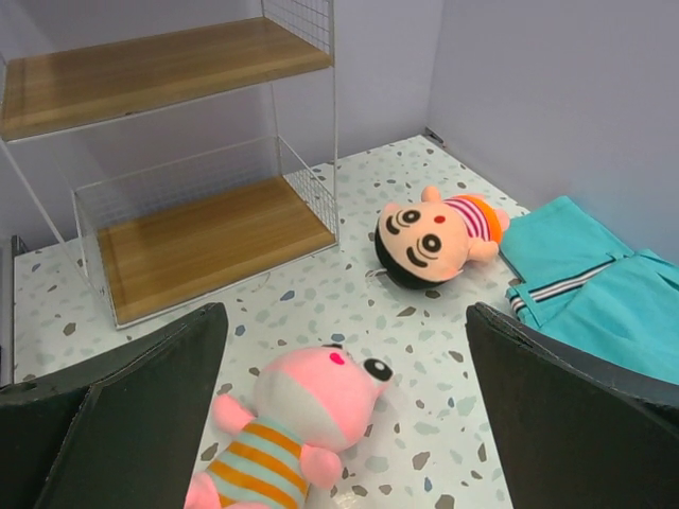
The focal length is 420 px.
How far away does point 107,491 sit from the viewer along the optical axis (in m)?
0.078

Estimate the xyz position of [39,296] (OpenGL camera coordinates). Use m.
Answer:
(-0.389, -0.045, -0.521)

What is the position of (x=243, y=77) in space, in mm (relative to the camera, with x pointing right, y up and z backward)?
(-97, 170, -386)

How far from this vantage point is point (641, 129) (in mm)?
502

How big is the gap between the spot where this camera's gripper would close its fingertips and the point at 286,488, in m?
0.223

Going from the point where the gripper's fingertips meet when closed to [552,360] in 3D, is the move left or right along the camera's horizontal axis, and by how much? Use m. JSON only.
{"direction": "right", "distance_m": 0.046}

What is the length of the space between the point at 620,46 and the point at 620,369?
22.05 inches

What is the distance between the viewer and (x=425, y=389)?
0.434 meters

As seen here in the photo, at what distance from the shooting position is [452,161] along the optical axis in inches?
29.67

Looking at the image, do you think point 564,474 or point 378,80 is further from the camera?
point 378,80

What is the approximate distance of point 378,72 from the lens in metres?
0.727

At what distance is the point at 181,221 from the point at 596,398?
0.615m

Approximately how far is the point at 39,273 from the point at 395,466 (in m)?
0.515

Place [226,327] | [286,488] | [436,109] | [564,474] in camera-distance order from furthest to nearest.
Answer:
1. [436,109]
2. [286,488]
3. [226,327]
4. [564,474]

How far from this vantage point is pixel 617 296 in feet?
1.546

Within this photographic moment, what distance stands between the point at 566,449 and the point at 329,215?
0.563 m

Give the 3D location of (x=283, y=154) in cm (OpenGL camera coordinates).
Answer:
(-10.8, 17.9, -70.0)

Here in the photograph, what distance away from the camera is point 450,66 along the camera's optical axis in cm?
74.6

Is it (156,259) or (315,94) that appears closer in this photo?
(156,259)

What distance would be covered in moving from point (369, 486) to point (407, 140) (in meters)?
0.624

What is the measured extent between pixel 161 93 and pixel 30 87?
0.427 ft

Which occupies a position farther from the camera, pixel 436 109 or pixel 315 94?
pixel 436 109

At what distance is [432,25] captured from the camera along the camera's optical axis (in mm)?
726

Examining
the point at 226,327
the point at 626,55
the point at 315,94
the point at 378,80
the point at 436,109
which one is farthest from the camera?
the point at 436,109

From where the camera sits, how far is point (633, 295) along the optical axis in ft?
1.530

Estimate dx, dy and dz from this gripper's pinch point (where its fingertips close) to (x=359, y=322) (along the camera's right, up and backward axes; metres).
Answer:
(0.015, -0.055, -0.345)

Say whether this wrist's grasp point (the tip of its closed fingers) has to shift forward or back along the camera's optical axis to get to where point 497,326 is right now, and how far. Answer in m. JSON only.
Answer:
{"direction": "back", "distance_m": 0.029}
